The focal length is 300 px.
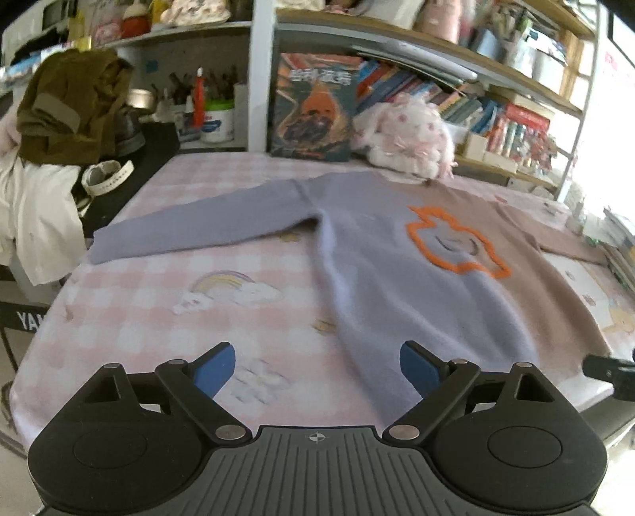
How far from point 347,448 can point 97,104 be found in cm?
63.2

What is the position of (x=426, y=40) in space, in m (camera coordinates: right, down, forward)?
(0.231, -0.501, 0.458)

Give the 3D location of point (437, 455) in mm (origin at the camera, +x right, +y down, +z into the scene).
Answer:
(25, 38, 50)

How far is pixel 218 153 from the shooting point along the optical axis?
582mm

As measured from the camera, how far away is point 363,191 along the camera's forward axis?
44.9 cm

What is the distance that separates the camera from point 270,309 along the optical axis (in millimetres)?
264

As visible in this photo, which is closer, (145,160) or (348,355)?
(348,355)

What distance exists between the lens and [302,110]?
529mm

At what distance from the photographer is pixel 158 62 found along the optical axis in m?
0.626

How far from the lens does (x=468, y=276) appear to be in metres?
0.307

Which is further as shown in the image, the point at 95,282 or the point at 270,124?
the point at 270,124

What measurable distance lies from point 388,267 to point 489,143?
646mm

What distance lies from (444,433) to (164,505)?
0.060 m

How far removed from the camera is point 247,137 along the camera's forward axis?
633 millimetres

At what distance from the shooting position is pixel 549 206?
601 mm

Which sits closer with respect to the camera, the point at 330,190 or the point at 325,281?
the point at 325,281

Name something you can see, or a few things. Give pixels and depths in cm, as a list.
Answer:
- sweater (397,269): 31.0 cm

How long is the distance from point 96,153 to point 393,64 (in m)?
0.654
